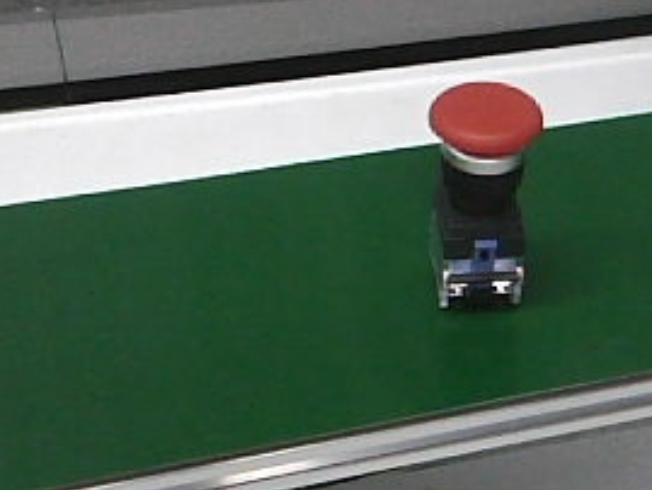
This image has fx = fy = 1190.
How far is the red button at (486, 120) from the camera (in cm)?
38.6
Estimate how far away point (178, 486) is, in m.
0.371
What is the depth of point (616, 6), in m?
0.697
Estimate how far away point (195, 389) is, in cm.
39.4
